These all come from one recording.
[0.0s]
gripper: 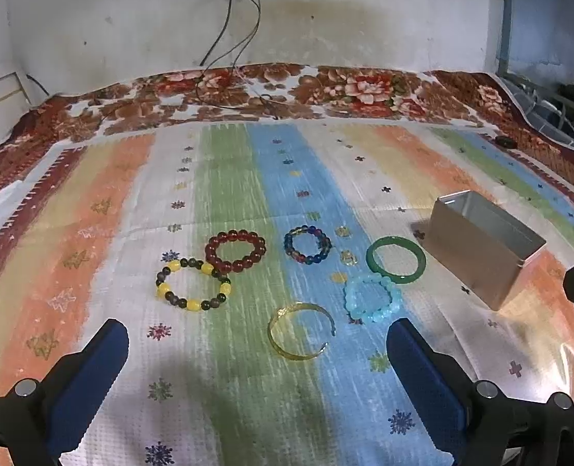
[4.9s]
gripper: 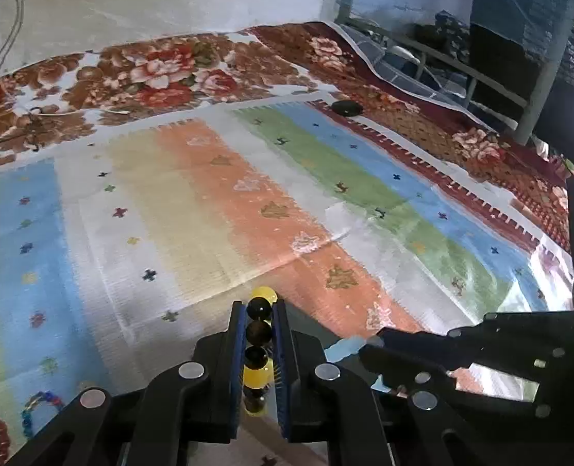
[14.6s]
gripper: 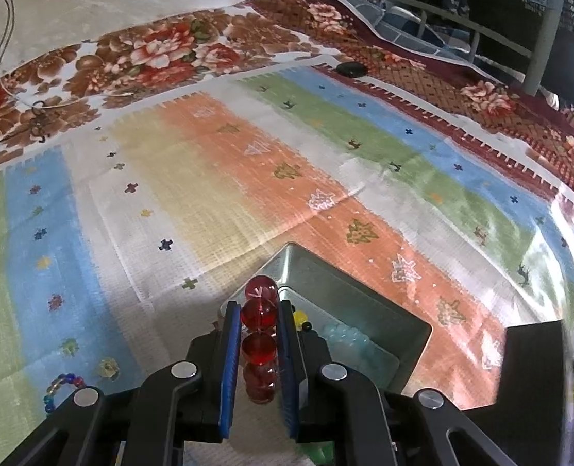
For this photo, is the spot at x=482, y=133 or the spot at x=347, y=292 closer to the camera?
The spot at x=347, y=292, I think.

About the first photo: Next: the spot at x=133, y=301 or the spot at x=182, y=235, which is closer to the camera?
The spot at x=133, y=301 is the nearer one.

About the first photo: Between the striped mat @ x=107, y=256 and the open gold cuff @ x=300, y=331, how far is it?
Somewhere around 258 mm.

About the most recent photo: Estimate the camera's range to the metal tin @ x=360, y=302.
It's 252 mm away.

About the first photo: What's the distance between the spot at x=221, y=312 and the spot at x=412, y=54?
1291 mm

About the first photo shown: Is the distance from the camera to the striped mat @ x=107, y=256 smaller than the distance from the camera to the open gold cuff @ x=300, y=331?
No

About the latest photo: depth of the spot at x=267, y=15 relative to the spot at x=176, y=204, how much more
It's 455 mm deeper.

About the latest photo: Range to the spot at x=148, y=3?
Maybe 710 mm.

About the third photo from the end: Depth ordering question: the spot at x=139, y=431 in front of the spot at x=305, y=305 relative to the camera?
Yes

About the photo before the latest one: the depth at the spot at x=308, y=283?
The depth is 364 mm.

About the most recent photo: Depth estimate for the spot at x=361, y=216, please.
It's roughly 383 mm from the lens.

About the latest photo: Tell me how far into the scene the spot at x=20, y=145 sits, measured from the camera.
The depth is 451 mm.

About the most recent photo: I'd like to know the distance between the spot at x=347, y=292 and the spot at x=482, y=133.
Estimated: 541 mm.

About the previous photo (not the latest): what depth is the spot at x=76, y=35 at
Its depth is about 633 mm.

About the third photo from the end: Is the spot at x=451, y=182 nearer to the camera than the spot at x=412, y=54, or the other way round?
The spot at x=451, y=182 is nearer the lens.

